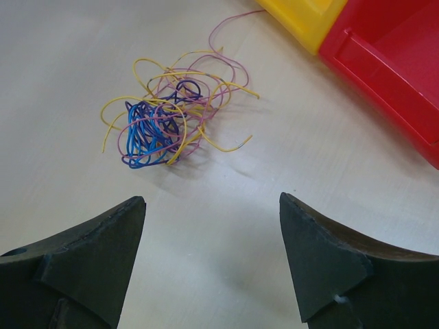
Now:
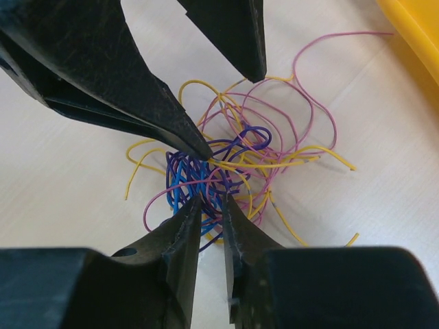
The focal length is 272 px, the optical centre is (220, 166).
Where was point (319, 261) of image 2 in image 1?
on the gripper
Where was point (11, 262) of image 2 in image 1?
on the gripper
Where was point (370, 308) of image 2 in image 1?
on the gripper
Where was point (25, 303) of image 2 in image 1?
on the gripper
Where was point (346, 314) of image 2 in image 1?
on the gripper
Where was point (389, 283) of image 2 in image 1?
on the gripper
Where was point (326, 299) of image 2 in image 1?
on the gripper
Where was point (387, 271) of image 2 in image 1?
on the gripper
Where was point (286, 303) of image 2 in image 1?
on the gripper
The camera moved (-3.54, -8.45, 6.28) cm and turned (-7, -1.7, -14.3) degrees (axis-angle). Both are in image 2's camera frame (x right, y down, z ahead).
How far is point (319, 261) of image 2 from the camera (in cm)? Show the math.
Match in image 1: it moves with the camera, so can't triangulate
Depth ≈ 3.3 cm
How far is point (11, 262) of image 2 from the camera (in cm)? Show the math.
Match in image 1: it moves with the camera, so can't triangulate
Depth ≈ 3.4 cm
